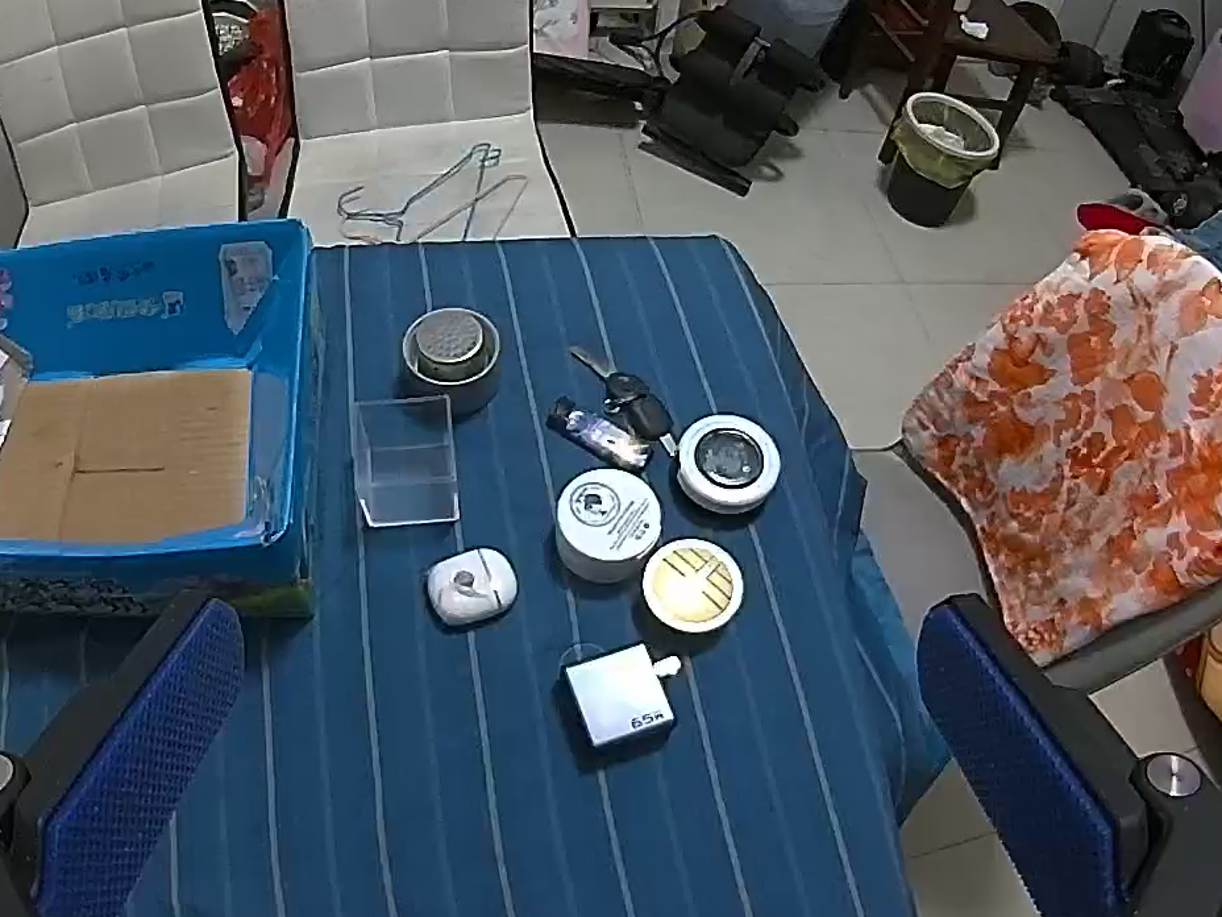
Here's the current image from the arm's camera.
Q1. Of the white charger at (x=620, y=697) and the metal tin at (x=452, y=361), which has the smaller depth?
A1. the white charger

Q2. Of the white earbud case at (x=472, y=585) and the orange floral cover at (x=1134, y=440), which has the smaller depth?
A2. the white earbud case

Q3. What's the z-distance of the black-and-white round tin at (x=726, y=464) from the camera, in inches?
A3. 22.1 in

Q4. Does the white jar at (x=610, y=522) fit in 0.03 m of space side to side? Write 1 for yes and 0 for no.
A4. 0

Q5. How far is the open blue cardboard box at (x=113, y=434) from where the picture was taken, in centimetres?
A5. 56.0 cm

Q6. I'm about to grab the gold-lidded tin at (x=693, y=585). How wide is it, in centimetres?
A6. 6.7 cm

